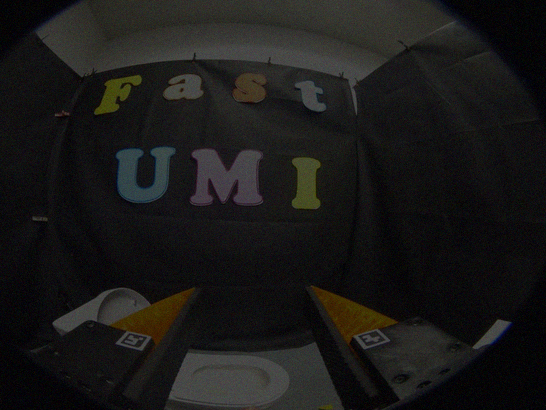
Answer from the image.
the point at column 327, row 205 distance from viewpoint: 1.073 m
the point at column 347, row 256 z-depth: 1.113 m
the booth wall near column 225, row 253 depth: 0.941 m
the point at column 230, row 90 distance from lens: 0.984 m
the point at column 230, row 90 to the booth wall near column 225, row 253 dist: 1.018 m
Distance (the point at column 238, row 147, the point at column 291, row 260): 0.705 m
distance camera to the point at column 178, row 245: 0.886 m
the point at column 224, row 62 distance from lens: 0.976 m
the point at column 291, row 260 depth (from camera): 1.025 m
